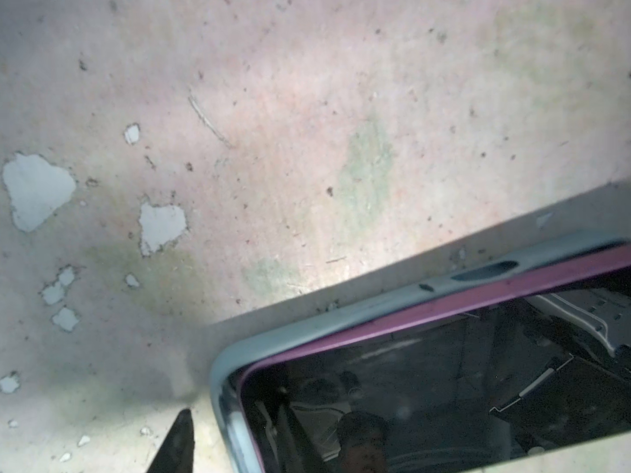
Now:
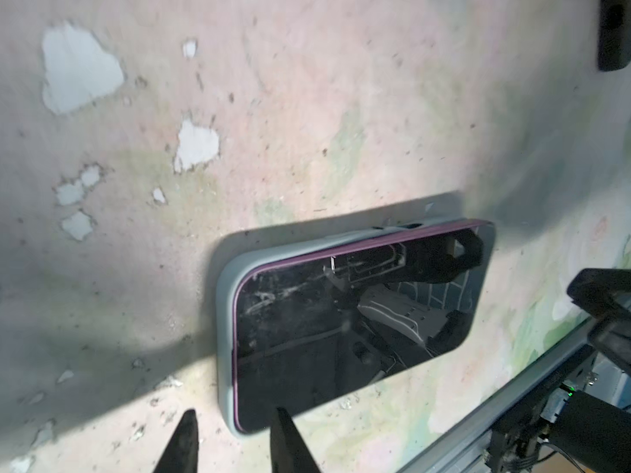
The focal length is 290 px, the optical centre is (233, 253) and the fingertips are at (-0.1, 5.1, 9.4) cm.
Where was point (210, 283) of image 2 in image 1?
[205, 357]
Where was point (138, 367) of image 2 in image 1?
[146, 434]
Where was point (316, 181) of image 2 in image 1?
[324, 227]
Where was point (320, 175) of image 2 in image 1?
[328, 219]
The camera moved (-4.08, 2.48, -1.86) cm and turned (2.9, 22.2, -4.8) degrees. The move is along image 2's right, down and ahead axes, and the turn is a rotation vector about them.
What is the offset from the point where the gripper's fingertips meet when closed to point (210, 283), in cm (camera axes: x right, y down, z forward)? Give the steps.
Match in image 1: (205, 357)
Lens distortion: small
Without the rotation = (205, 357) rotated by (-2.9, -22.2, 4.8) degrees = (67, 381)
Shift in x = 67 - 210 = -143 px
Pixels from centre = 67 - 233 = -166 px
Depth = (focal length * move right - pixels from centre * move ahead) / shift = (290 * (-4.08) - (-166) * (-1.86)) / (-143) = (-1183.2 - 308.76) / (-143) = -1491.96 / (-143) = 10.4 cm
Right of the camera = (x - centre x) * depth / focal length = (210 - 233) * 10.4 / 290 = -0.8 cm
Down from the camera = (y - centre y) * depth / focal length = (283 - 253) * 10.4 / 290 = 1.1 cm
From the fingertips = (right, down, depth) - fingertips = (-0.8, 1.1, 10.4) - (-0.1, 5.1, 9.4) = (-0.7, -4.0, 1.0) cm
Would closing now pinch that exact spot? no
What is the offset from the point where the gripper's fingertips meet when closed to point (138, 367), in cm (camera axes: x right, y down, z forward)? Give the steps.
Match in image 1: (146, 434)
Lens distortion: small
Without the rotation = (146, 434) rotated by (-2.9, -22.2, 4.8) degrees = (-31, 489)
Shift in x = -31 - 138 = -169 px
Pixels from centre = -31 - 233 = -264 px
Depth = (focal length * move right - pixels from centre * move ahead) / shift = (290 * (-4.08) - (-264) * (-1.86)) / (-169) = (-1183.2 - 491.04) / (-169) = -1674.24 / (-169) = 9.9 cm
Right of the camera ≈ -3.2 cm
Down from the camera ≈ 3.6 cm
From the fingertips = (right, down, depth) - fingertips = (-3.2, 3.6, 9.9) - (-0.1, 5.1, 9.4) = (-3.1, -1.5, 0.5) cm
Would closing now pinch that exact spot? maybe
